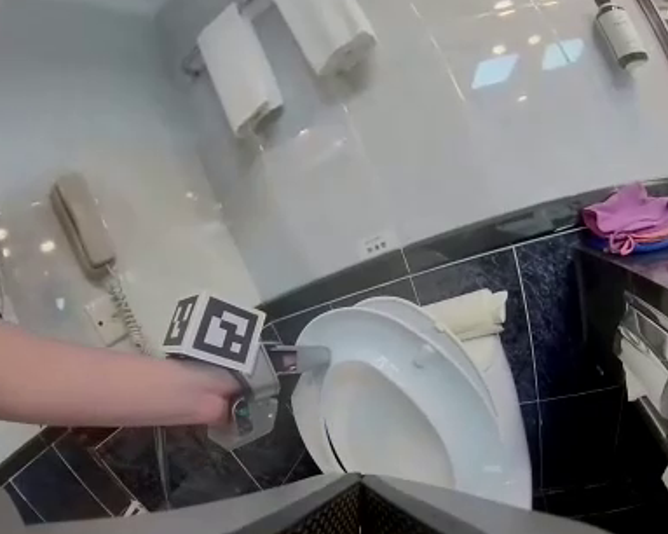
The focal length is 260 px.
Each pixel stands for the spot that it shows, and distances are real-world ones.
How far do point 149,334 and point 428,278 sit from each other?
0.621 m

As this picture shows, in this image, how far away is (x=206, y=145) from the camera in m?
0.770

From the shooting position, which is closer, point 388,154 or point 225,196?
point 388,154

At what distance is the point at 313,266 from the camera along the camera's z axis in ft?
2.290

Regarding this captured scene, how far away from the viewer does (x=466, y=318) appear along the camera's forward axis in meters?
0.462

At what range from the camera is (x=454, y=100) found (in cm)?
47.8

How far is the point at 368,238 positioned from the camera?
24.28 inches

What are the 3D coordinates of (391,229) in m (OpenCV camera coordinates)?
(0.125, -0.085, 0.589)

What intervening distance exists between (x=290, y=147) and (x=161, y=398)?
617 millimetres

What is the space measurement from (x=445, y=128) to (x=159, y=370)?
0.597 m

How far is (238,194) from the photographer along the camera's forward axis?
0.755 metres

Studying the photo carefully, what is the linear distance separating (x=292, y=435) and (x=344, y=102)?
89.0 centimetres

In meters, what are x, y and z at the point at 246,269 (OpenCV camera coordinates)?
(-0.264, 0.002, 0.805)

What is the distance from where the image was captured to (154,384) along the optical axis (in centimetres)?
18.0

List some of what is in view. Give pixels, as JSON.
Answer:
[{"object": "seat", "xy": [379, 409]}]

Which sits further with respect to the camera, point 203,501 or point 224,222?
point 224,222

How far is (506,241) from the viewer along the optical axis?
1.582 feet
